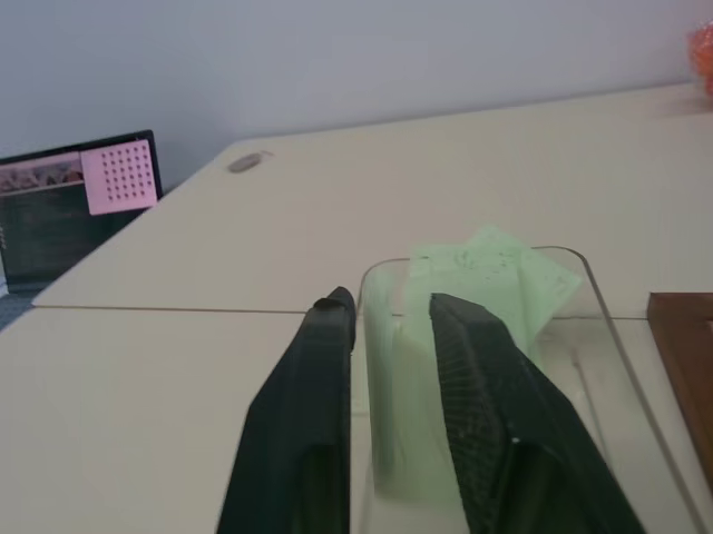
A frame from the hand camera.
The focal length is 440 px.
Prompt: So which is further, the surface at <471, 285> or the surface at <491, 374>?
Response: surface at <471, 285>

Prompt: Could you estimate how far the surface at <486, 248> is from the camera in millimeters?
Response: 193

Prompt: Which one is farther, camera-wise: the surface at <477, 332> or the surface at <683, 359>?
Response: surface at <683, 359>

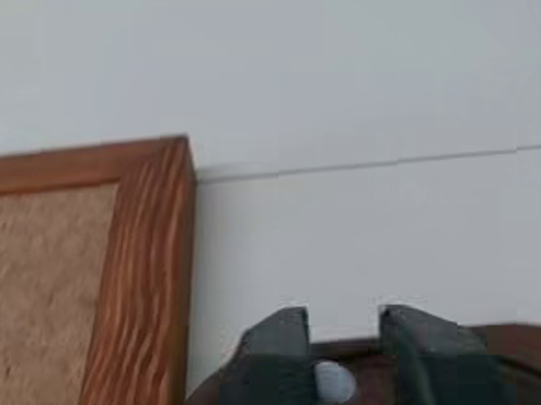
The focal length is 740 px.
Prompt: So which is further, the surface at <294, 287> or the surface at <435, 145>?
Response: surface at <435, 145>

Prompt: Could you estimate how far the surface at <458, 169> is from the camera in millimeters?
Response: 216

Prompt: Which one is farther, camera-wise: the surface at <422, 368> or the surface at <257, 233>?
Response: surface at <257, 233>

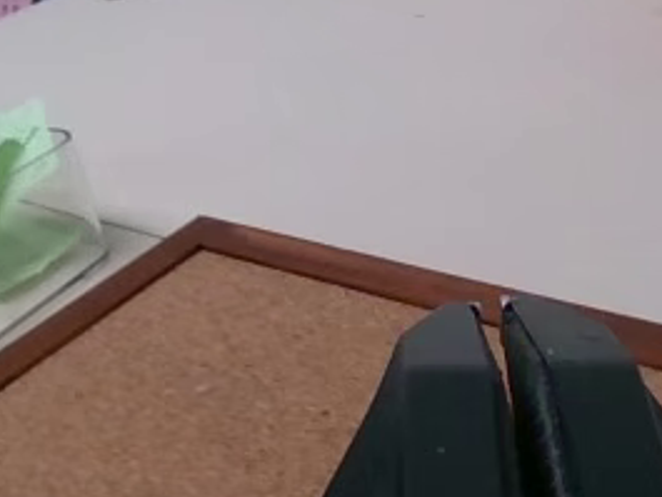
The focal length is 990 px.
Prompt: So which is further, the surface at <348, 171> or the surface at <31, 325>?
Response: surface at <348, 171>

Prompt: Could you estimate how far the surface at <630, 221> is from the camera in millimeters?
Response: 352

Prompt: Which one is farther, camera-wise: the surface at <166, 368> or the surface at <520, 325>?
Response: surface at <166, 368>

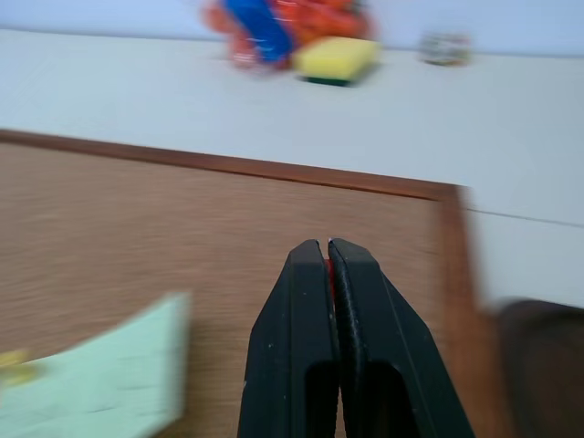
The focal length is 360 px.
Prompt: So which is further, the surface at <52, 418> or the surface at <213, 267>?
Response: surface at <213, 267>

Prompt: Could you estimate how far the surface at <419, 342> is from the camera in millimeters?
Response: 63

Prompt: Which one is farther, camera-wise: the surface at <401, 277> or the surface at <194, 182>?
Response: surface at <194, 182>

